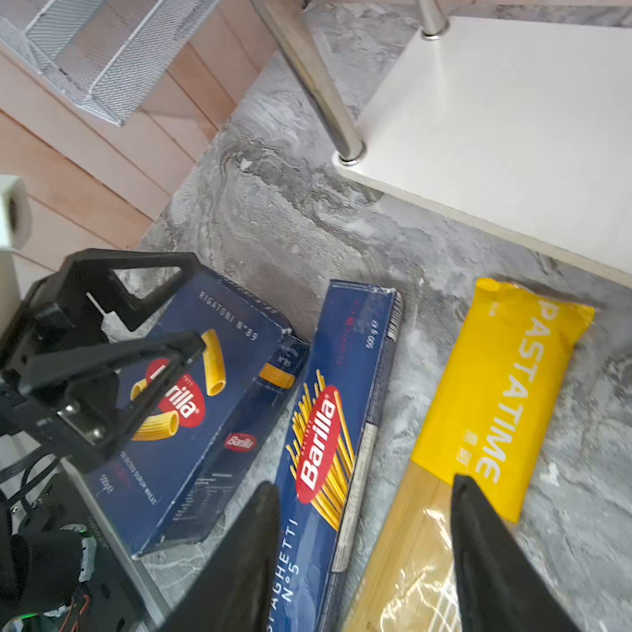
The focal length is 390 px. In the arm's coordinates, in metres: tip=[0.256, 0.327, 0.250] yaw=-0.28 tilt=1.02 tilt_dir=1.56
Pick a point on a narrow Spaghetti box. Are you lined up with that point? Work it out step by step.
Narrow Spaghetti box: pixel (337, 405)
Spot straight below the gripper: (479, 501)
Offset right in the picture ≈ -0.098 m
Offset up in the picture ≈ 0.065 m
Picture right, in the arm's axes = (cos(yaw), sin(yaw)) = (cos(-0.28), sin(-0.28)) = (0.961, -0.276)
Picture up, in the arm's axes = (-sin(yaw), cos(yaw)) = (0.276, 0.961)
Move = offset right × picture right + offset up × picture up = -0.098 × (0.961, -0.276) + 0.065 × (0.276, 0.961) = (-0.076, 0.090) m
Goal = tip + move = (0.256, 0.327) + (-0.076, 0.090) = (0.180, 0.417) m
Distance to move = √((-0.076)² + 0.090²) = 0.118 m
Lined up (within 0.02 m)? 0.118 ≥ 0.02, so no
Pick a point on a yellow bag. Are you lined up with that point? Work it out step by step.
Yellow bag: pixel (484, 429)
Spot straight below the gripper: (479, 501)
Offset right in the picture ≈ 0.013 m
Offset up in the picture ≈ 0.042 m
Picture right, in the arm's axes = (cos(yaw), sin(yaw)) = (cos(-0.28), sin(-0.28)) = (0.961, -0.276)
Picture up, in the arm's axes = (-sin(yaw), cos(yaw)) = (0.276, 0.961)
Move = offset right × picture right + offset up × picture up = 0.013 × (0.961, -0.276) + 0.042 × (0.276, 0.961) = (0.024, 0.037) m
Goal = tip + move = (0.256, 0.327) + (0.024, 0.037) = (0.280, 0.364) m
Distance to move = √(0.024² + 0.037²) = 0.044 m
Lined up (within 0.02 m)? 0.044 ≥ 0.02, so no
